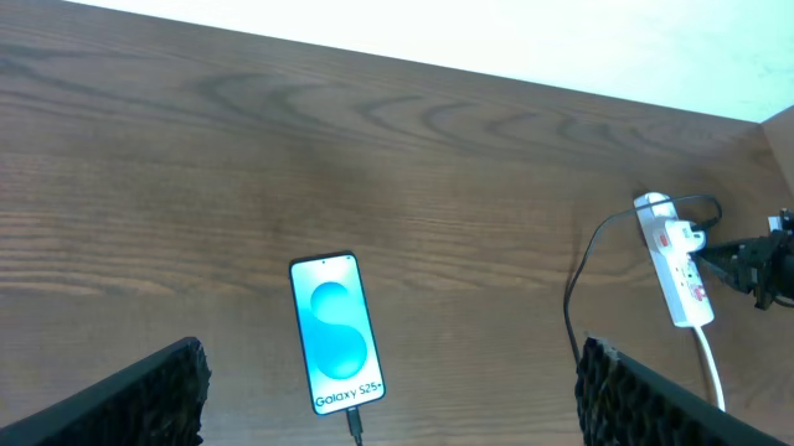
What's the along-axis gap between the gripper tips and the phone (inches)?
That'd be 10.1 inches.
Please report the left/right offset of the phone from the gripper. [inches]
About 2.6 inches to the left.
